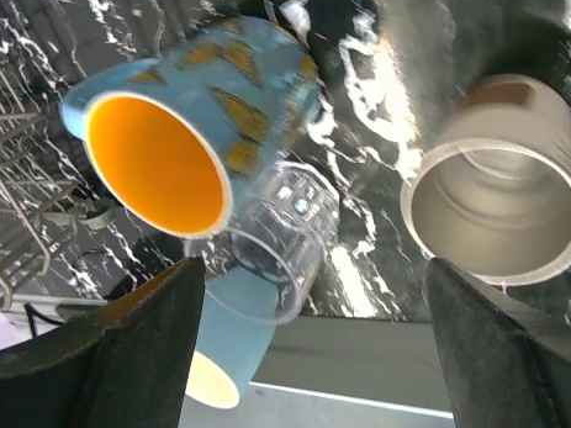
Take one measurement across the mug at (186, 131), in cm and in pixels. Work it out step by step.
Actual size ≈ 13.5 cm
Opposite edges: (107, 185), (305, 51)
Size in pixels = sqrt((305 - 107)^2 + (185 - 51)^2) = 239 px
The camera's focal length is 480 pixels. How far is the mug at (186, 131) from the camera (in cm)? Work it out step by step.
Depth = focal length * actual size / size in pixels = 480 * 13.5 / 239 = 27.1 cm
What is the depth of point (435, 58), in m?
0.265
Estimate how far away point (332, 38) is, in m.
0.283
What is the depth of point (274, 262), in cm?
42.6
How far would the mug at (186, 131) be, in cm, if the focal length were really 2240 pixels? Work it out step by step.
Depth = focal length * actual size / size in pixels = 2240 * 13.5 / 239 = 126.5 cm
